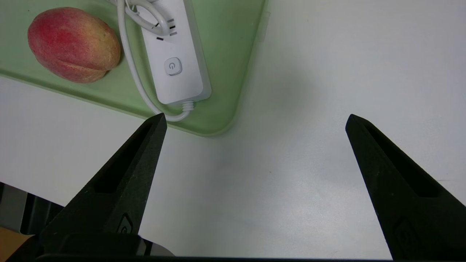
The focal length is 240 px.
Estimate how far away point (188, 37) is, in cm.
22.2
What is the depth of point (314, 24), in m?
0.231
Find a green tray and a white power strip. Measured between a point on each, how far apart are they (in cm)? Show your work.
Green tray: pixel (227, 17), depth ≈ 24.5 cm
White power strip: pixel (178, 68), depth ≈ 22.4 cm
Gap across the image ≈ 7.4 cm
Depth gap = 24.5 − 22.4 = 2.1 cm
Straight-line distance = √(gap across the image² + depth gap²) = √(7.4² + 2.1²) = 7.7 cm
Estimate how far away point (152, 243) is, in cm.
27.9
